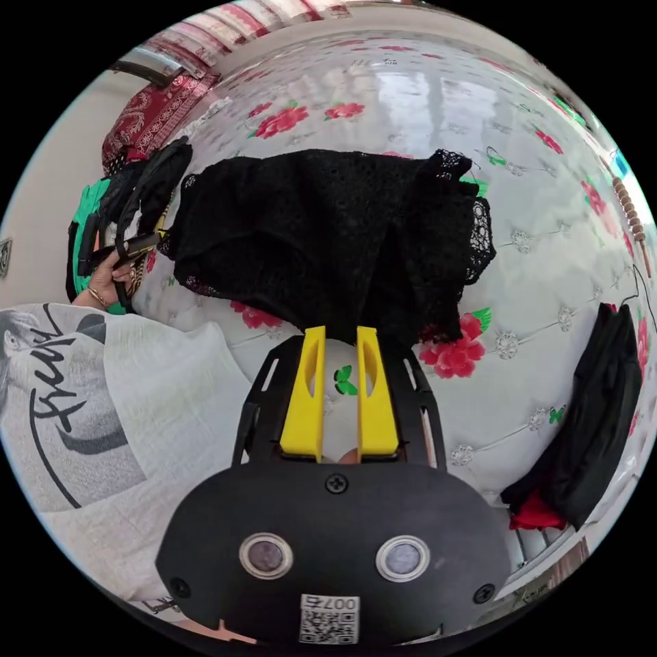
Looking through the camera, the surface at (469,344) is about 20.0 cm away.
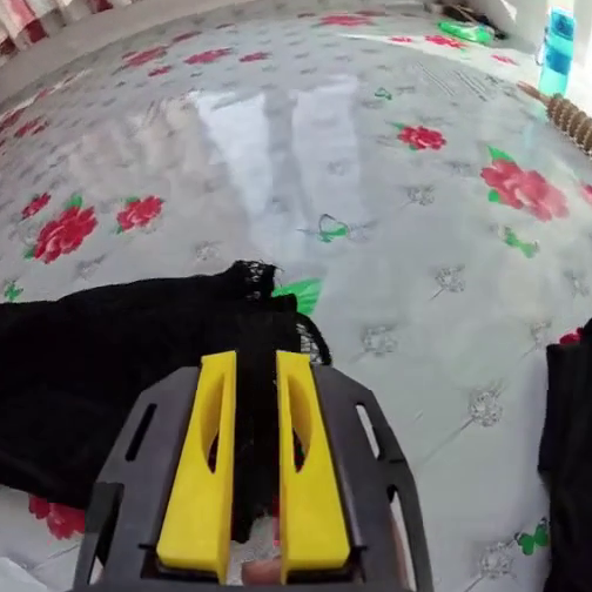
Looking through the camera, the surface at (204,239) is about 46.8 cm away.
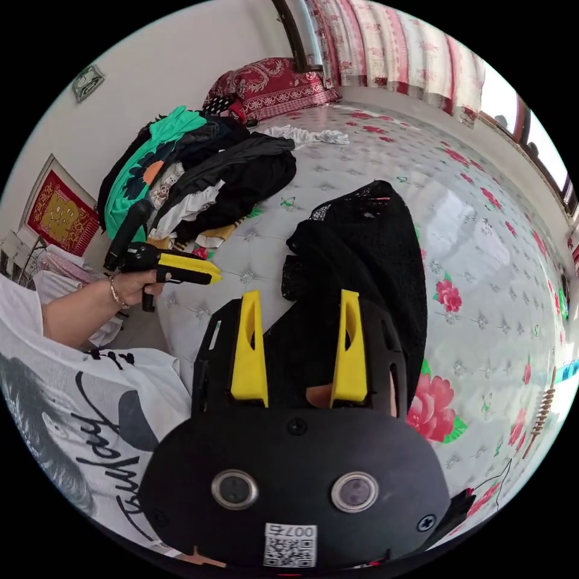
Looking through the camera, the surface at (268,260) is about 41.9 cm away.
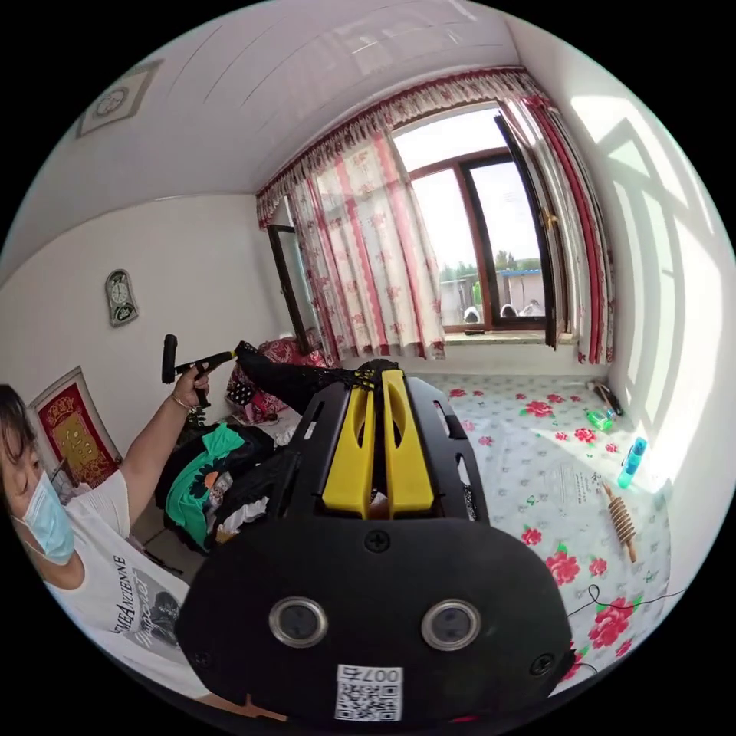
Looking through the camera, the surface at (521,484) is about 82.1 cm away.
